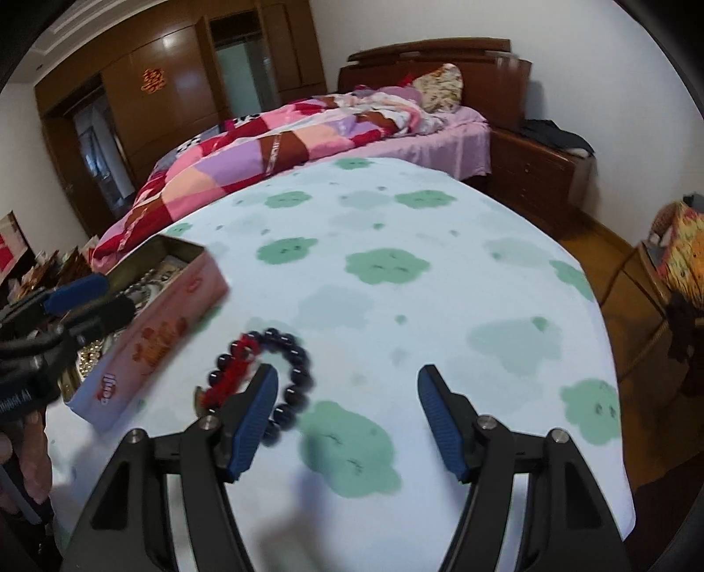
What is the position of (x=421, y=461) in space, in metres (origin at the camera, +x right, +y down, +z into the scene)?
(0.040, 0.082, 0.116)

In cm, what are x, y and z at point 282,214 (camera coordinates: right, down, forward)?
(-7.7, -10.8, 32.3)

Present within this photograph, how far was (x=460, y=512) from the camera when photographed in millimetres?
90

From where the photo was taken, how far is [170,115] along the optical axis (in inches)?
80.19

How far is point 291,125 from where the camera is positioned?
1010 mm

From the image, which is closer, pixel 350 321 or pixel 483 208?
pixel 350 321

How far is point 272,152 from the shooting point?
0.86 meters

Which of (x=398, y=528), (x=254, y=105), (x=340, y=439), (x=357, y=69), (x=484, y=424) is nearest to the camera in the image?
(x=484, y=424)

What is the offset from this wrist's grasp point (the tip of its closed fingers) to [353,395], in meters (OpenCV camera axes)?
(0.005, 0.020, 0.024)

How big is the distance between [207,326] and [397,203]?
9.39 inches

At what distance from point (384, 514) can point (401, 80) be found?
228.7 centimetres

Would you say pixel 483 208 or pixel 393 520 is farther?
pixel 483 208

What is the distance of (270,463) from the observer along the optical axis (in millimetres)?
130

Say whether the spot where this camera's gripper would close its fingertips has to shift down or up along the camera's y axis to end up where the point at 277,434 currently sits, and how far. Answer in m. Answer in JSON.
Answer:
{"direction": "down", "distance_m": 0.043}

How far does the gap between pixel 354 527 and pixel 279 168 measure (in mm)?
1016

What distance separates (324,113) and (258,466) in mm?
1393

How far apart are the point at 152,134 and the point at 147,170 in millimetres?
451

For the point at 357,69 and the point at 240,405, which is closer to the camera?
the point at 240,405

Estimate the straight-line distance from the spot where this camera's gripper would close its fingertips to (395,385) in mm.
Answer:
40

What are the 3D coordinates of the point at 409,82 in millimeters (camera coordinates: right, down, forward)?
(452, -1496, 1361)

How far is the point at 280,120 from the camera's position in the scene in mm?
1060

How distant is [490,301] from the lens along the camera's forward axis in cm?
17.5

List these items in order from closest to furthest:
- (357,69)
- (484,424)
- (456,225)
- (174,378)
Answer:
(484,424)
(174,378)
(456,225)
(357,69)

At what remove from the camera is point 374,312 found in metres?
0.19

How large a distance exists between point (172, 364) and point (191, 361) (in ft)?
0.07

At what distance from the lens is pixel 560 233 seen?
108.3cm

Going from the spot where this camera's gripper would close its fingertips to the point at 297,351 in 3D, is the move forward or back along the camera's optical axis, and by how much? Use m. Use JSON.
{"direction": "forward", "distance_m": 0.043}
